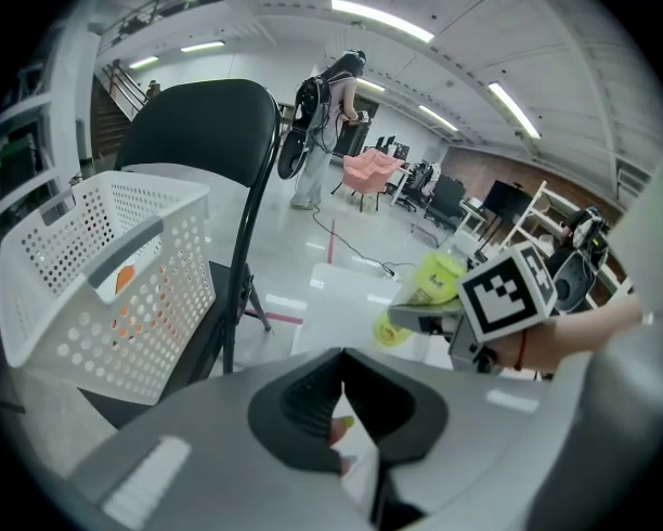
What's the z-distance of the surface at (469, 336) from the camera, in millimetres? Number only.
112
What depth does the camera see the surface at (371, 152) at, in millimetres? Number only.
2250
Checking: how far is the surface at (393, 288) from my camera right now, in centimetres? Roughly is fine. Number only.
43
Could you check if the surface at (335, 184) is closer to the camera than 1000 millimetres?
no
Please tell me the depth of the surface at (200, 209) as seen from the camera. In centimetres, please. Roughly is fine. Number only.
16
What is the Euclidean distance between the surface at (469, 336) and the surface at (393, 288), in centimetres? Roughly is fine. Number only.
32
